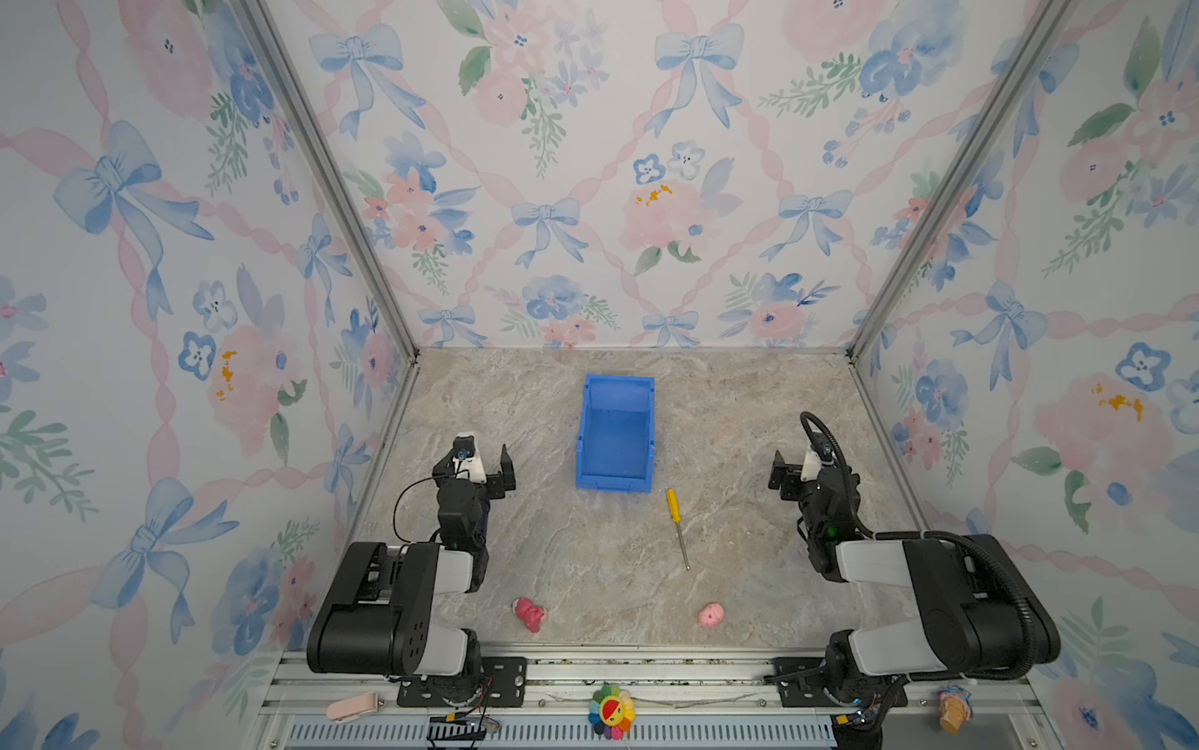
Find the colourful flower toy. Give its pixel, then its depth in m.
(610, 699), 0.730 m
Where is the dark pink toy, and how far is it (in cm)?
(533, 616), 79.0 cm
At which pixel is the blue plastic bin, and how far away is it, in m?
(617, 433), 1.072 m
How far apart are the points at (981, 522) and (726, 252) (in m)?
0.717
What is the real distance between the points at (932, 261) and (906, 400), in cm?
30.3
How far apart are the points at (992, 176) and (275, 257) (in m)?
1.241
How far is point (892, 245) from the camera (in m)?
1.021
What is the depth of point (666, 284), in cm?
110.4
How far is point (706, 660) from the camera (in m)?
0.786
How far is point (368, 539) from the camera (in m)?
0.910
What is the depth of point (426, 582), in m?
0.482
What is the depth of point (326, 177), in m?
0.871
